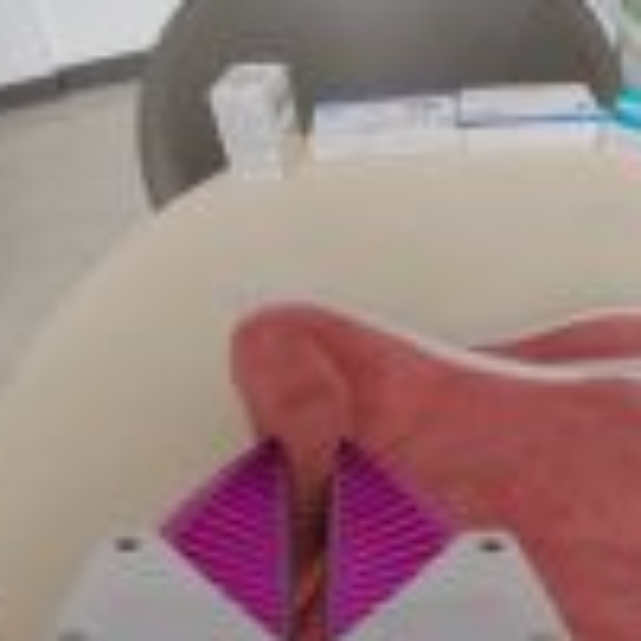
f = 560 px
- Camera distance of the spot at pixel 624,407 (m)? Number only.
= 0.217
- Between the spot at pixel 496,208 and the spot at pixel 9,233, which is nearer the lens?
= spot at pixel 496,208
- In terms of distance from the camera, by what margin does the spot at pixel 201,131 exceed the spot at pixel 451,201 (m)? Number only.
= 0.505
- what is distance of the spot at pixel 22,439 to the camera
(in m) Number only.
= 0.288
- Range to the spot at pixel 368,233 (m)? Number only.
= 0.347
